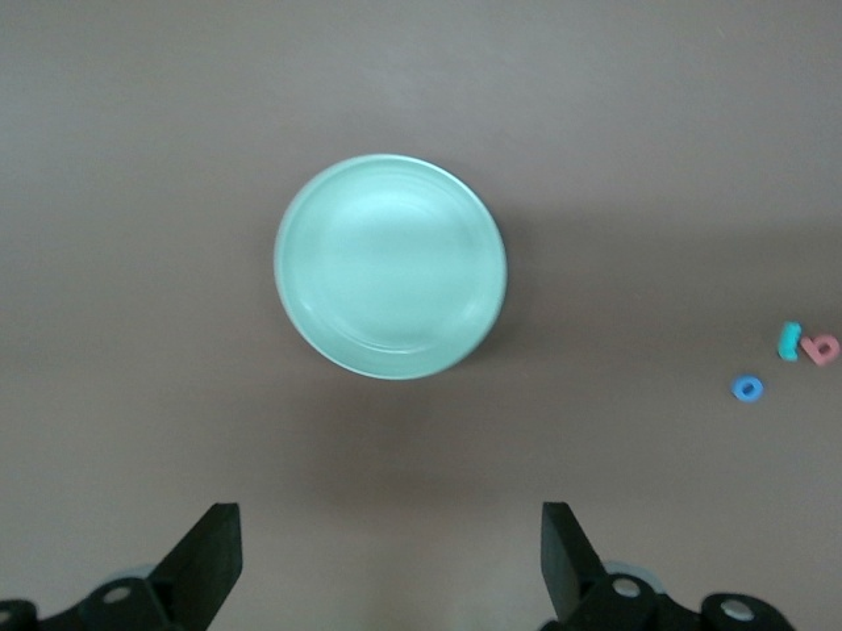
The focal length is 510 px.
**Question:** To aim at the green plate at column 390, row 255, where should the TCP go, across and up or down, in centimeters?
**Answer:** 2.1 to the left / 9.5 up

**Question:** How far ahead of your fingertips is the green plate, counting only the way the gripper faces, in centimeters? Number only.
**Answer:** 30.1

